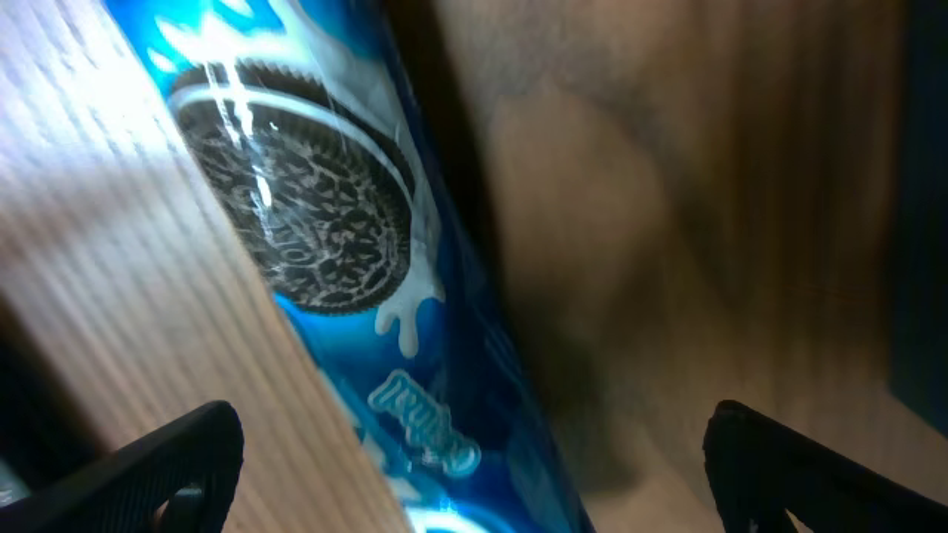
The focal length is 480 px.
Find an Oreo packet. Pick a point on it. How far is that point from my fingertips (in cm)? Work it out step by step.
Where the fingertips would meet: pixel (468, 441), depth ≈ 9.5 cm
Oreo packet: pixel (277, 74), depth ≈ 7.3 cm
Forward = object depth - fingertip depth = 7.3 - 9.5 = -2.2 cm
Right of the fingertips ≈ -2.9 cm
Down from the fingertips ≈ -6.4 cm
Straight-line distance = √(forward² + right² + down²) = √((-2.2)² + (-2.9)² + (-6.4)²) = 7.4 cm
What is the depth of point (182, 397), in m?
0.147
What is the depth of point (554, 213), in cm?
12.6
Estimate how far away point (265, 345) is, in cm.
14.0
